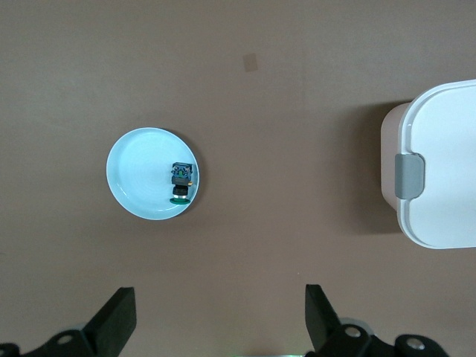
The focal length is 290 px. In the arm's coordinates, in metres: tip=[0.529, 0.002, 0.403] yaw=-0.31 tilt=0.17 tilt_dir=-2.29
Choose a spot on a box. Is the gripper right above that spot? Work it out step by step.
Box: pixel (442, 163)
Where the gripper would land: (249, 161)
Error right in the picture ≈ 0.272 m
Error up in the picture ≈ 0.023 m
Picture right, in the arm's axes = (cos(yaw), sin(yaw)) = (cos(-0.31), sin(-0.31)) = (0.952, -0.305)
Picture up, in the arm's axes = (-sin(yaw), cos(yaw)) = (0.305, 0.952)
Move = error right × picture right + error up × picture up = 0.272 × (0.952, -0.305) + 0.023 × (0.305, 0.952) = (0.266, -0.061) m
Target = tip + move = (0.529, 0.002) + (0.266, -0.061) = (0.795, -0.059) m
Length of the move = √(0.266² + (-0.061)²) = 0.273 m
Lined up (within 0.02 m)? 0.273 ≥ 0.02, so no
